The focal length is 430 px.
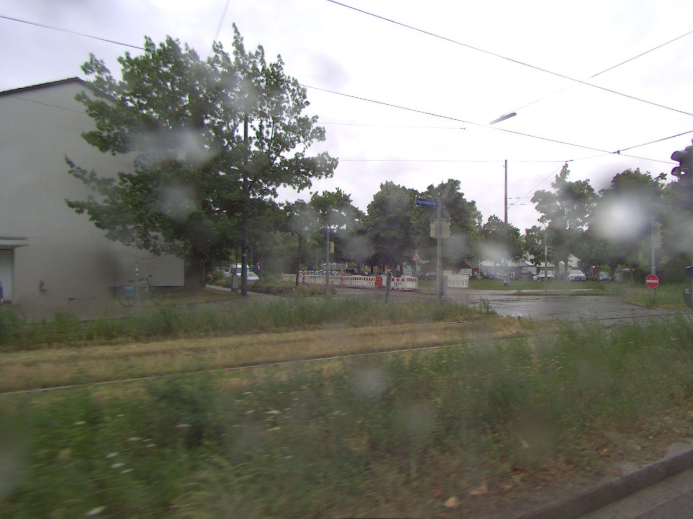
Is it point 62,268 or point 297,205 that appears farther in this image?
point 297,205

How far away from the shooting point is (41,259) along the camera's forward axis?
1998 cm

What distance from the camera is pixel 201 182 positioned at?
18499 millimetres

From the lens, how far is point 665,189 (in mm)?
37490

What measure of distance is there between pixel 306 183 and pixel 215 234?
6.43 meters

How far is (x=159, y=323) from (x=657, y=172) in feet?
154

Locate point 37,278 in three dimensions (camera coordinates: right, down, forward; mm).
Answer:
(-13600, 812, 19883)

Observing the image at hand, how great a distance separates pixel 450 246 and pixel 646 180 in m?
17.9

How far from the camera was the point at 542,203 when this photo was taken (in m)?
34.7

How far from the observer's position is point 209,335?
906cm

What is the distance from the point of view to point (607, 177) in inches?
1450

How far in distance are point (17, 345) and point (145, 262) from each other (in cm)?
1955

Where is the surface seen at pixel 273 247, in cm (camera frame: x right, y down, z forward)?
(-1280, -204, 7731)

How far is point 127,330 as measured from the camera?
9.44 m

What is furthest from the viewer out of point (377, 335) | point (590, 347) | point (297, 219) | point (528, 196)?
point (528, 196)

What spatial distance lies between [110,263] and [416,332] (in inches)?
901

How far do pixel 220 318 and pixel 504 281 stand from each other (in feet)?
92.8

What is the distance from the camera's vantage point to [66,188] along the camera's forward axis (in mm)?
25248

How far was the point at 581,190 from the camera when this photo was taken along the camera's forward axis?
109 ft

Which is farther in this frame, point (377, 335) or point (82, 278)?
point (82, 278)

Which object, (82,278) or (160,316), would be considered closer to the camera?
(160,316)

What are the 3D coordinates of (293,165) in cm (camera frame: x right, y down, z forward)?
(-302, -516, 2480)

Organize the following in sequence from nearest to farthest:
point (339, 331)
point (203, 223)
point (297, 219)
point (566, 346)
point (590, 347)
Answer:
point (590, 347), point (566, 346), point (339, 331), point (203, 223), point (297, 219)
